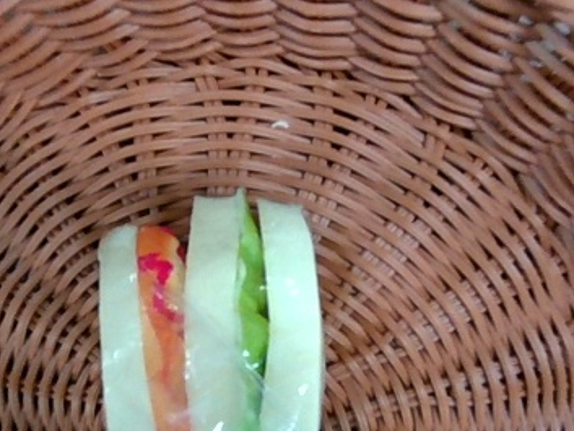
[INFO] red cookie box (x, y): no red cookie box in view
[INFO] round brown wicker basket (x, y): (490, 270)
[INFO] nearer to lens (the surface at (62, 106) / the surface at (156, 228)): the surface at (156, 228)
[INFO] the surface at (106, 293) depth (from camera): 0.139 m
